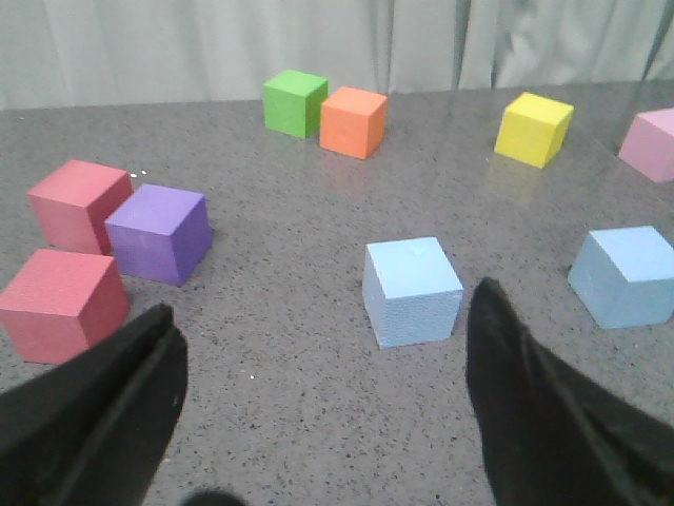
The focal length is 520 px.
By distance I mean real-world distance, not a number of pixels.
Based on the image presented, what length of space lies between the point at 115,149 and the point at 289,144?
0.686ft

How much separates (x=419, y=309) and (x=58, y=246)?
1.113 feet

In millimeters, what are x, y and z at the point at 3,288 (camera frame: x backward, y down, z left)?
(-450, 51, 288)

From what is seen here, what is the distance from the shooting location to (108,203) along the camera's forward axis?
46.8cm

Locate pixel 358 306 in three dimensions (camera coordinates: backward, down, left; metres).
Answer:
(-0.445, 0.066, -0.018)

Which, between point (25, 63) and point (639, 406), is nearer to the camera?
point (639, 406)

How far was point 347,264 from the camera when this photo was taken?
48.5 cm

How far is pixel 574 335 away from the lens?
424 millimetres

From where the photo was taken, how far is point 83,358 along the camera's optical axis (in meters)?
0.083

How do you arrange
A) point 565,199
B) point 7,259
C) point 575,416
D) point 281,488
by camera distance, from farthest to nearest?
point 565,199, point 7,259, point 281,488, point 575,416

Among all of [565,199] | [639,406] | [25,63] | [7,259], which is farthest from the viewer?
[25,63]

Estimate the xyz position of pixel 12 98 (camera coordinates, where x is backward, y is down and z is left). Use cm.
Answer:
(-69.5, -17.5, 43.5)

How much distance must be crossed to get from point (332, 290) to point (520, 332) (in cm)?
36.8

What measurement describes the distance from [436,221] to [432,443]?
0.792ft

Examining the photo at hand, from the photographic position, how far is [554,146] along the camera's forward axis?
620 millimetres

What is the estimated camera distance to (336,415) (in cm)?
36.6

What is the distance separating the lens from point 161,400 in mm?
97

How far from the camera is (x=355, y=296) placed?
453mm

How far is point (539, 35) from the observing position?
29.72 inches

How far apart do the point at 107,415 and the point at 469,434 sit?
325 millimetres

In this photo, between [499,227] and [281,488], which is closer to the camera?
[281,488]

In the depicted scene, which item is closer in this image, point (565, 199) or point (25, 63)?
point (565, 199)

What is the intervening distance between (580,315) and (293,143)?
381 mm
